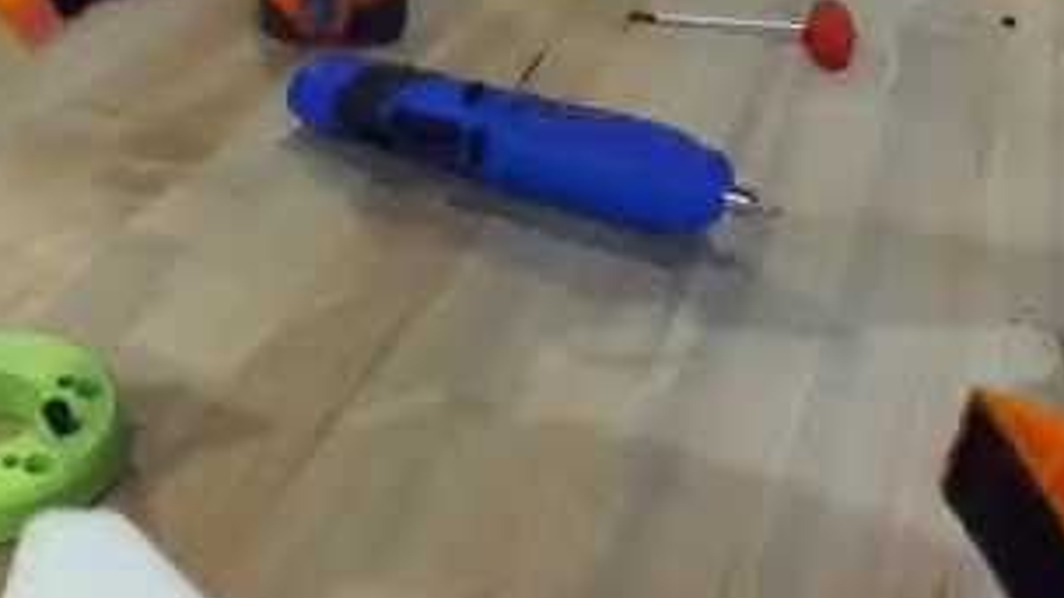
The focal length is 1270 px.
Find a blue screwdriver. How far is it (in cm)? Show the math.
Pixel: (593, 162)
Edges: (288, 86), (763, 205)
Span in the image = √((763 − 288)² + (205 − 86)²) = 490 px
True span ≈ 22.1 cm
Depth = focal length × true span ÷ span in the image = 1270 × 22.1 ÷ 490 = 57.3 cm
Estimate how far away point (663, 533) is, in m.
0.407
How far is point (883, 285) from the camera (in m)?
0.528
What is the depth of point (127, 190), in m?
0.563
